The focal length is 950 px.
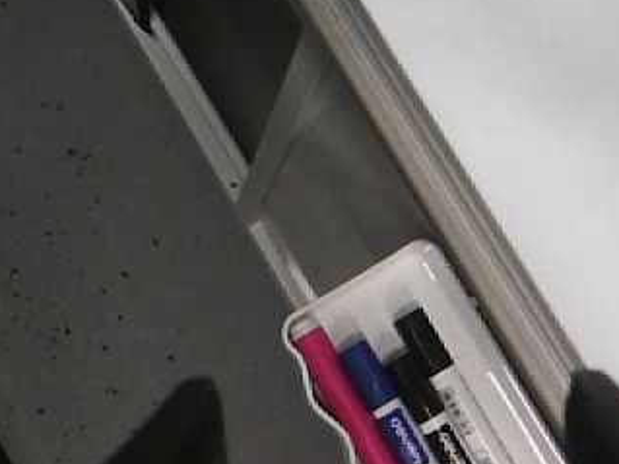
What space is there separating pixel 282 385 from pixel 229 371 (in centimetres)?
6.3

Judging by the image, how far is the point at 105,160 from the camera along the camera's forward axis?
1.17 metres

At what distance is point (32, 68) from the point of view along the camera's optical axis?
1.19 metres

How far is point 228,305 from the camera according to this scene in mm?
1152

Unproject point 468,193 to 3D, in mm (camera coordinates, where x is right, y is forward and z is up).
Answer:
(51, 301, 12)

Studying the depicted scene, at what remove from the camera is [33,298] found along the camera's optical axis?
1.11 meters

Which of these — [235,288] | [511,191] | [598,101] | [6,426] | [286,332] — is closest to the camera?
[598,101]

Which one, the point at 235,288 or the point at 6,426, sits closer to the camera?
the point at 6,426

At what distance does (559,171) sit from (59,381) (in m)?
0.90

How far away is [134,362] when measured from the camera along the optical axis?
111.7 centimetres

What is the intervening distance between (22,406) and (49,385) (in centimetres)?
3.4

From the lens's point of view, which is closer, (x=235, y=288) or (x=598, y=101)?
(x=598, y=101)

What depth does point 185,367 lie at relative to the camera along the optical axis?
44.33 inches

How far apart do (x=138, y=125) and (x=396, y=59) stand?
91.8 cm

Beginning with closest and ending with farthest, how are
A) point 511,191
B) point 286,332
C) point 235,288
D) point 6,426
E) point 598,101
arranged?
point 598,101 → point 511,191 → point 286,332 → point 6,426 → point 235,288

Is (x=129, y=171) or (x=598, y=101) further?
(x=129, y=171)

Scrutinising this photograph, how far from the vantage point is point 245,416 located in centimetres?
112.5

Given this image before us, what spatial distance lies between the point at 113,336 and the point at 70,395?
7.6 cm

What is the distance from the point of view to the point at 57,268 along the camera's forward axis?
1128 mm

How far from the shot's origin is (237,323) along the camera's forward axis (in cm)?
114.8

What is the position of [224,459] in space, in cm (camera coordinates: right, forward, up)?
(-0.9, 10.6, -2.5)

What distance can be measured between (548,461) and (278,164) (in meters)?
0.25

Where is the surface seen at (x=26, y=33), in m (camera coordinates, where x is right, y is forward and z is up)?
(-0.344, 1.199, 0.243)
